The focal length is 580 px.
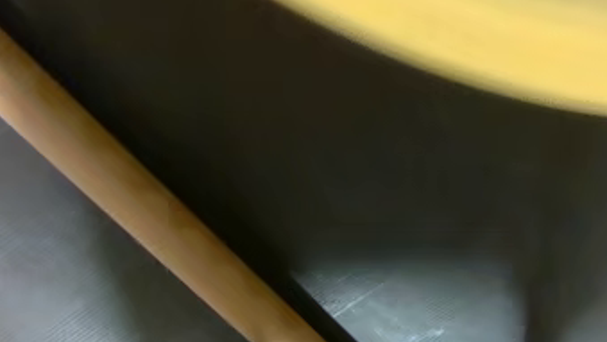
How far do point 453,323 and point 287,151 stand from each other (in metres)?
0.039

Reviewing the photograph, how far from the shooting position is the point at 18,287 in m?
0.093

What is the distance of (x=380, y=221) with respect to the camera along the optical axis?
87 mm

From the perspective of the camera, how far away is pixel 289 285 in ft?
0.299

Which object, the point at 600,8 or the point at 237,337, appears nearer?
the point at 600,8

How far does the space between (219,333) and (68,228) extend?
27 millimetres

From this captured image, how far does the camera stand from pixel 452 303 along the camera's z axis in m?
0.091

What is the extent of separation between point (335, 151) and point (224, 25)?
0.073ft

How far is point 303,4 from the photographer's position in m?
0.077

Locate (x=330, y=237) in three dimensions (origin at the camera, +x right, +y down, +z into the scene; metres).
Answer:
(0.004, 0.010, 0.088)

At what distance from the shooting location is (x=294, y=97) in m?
0.081

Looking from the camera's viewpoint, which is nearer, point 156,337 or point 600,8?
point 600,8

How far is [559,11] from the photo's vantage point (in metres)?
0.075

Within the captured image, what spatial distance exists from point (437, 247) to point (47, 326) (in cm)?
6.1

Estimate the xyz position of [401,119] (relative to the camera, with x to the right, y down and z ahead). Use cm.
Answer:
(1.4, -0.7, 8.1)

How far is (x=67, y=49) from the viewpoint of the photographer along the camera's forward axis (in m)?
0.081

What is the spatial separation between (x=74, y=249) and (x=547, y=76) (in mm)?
72

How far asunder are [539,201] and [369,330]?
0.112 ft

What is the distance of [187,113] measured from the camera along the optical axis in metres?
0.083

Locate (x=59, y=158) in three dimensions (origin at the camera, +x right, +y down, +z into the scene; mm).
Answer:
(-32, -2, 85)
